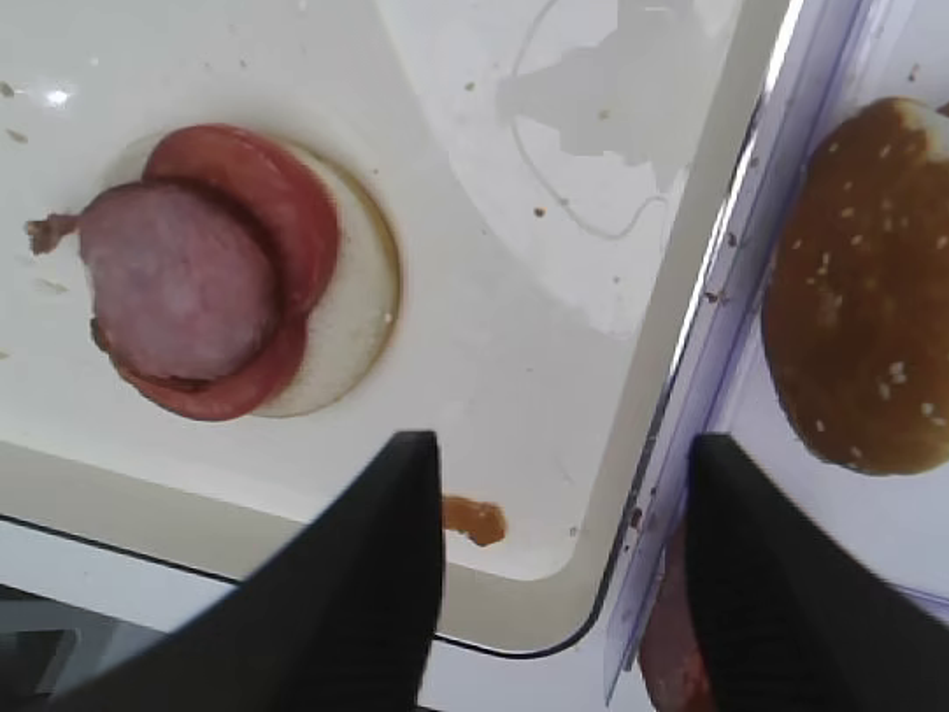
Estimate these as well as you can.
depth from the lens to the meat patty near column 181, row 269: 227 millimetres
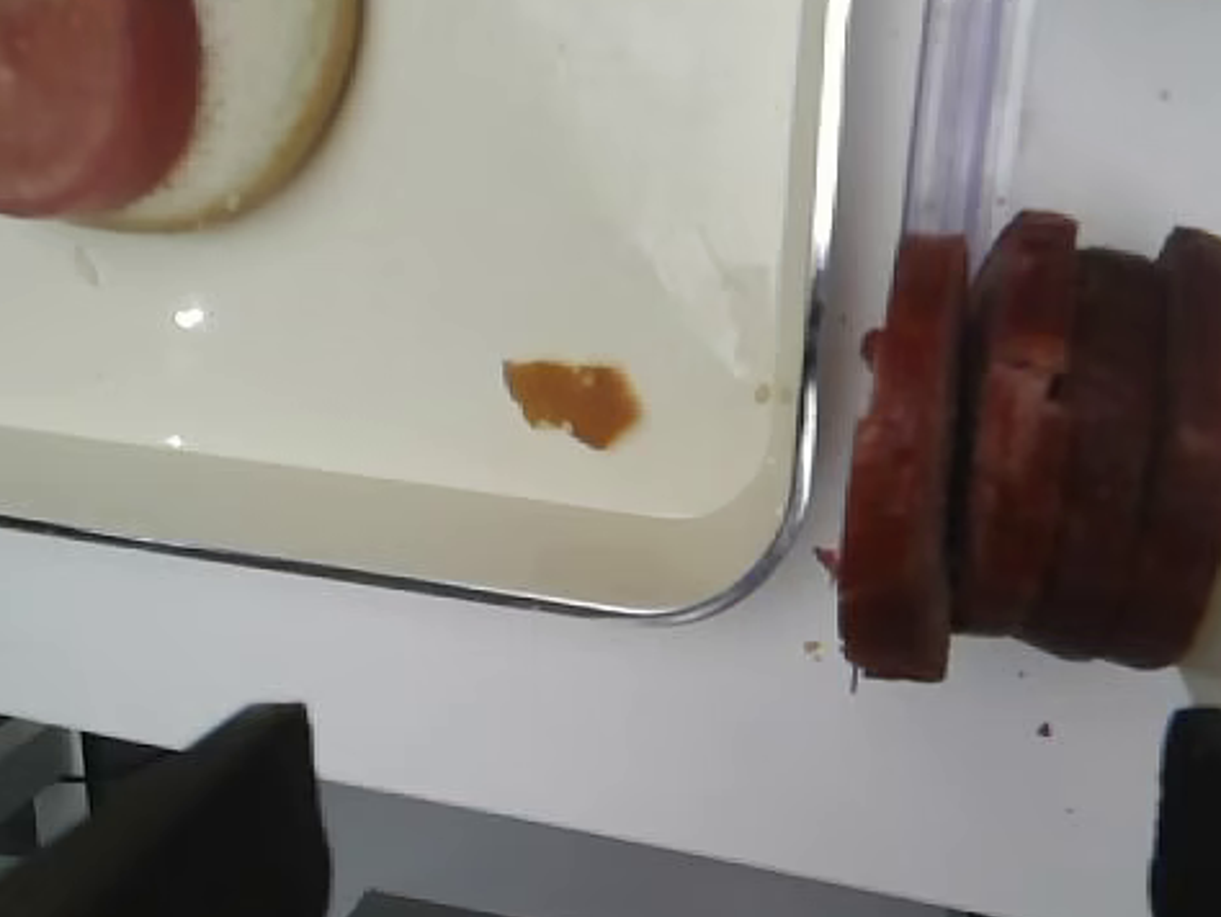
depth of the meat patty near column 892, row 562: 149 millimetres
